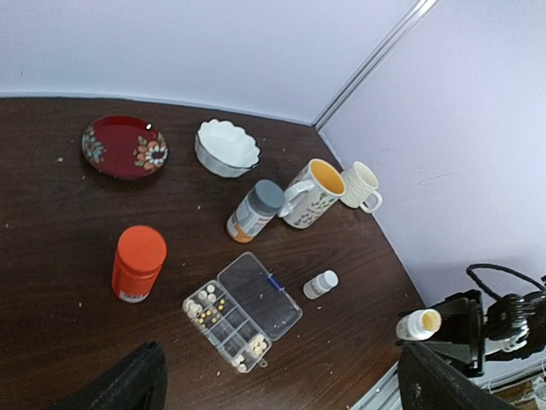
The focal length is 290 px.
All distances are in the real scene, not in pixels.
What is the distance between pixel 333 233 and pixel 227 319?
34.6 centimetres

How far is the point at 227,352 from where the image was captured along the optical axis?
34.8 cm

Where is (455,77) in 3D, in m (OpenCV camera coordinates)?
(0.484, -0.377, 0.634)

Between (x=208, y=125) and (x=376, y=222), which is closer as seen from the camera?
(x=208, y=125)

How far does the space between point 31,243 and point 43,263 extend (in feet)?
0.11

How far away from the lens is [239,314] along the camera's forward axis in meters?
0.39

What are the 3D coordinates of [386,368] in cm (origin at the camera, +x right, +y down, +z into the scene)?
(21.0, 30.6, 48.5)

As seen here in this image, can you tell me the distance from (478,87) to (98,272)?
91.1 cm

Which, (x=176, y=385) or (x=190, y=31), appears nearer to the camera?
(x=176, y=385)

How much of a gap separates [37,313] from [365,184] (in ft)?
2.29

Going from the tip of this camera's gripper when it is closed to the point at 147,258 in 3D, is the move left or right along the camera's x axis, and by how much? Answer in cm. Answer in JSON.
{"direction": "left", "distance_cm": 13.4}

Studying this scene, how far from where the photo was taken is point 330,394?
15.44 inches

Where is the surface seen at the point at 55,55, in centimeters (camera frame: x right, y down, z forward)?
(-42.4, -29.6, 36.8)

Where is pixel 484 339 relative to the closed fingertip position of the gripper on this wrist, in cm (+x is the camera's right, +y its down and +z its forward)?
(22.0, 8.4, 14.4)

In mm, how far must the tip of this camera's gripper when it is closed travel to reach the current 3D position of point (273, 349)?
335

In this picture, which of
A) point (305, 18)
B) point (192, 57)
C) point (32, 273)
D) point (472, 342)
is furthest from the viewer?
point (305, 18)

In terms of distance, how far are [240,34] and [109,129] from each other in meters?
0.35

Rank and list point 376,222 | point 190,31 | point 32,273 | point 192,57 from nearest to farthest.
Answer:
point 32,273
point 190,31
point 192,57
point 376,222

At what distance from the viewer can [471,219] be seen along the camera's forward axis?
25.58 inches

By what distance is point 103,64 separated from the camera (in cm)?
44.7

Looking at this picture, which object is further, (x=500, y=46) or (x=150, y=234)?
(x=500, y=46)

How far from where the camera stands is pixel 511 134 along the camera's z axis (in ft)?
1.80

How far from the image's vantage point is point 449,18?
60.6cm

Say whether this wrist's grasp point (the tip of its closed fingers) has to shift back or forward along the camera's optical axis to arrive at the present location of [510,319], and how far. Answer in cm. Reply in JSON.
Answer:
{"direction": "forward", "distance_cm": 9.0}

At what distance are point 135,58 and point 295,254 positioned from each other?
51.3 cm

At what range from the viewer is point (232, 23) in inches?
20.44

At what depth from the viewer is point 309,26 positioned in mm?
608
